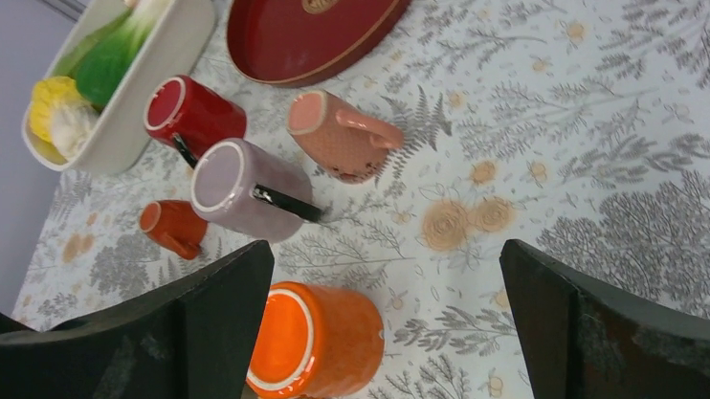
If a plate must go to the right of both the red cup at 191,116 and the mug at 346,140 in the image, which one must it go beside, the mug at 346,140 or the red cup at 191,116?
the mug
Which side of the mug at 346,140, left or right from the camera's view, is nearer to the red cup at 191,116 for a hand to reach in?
left
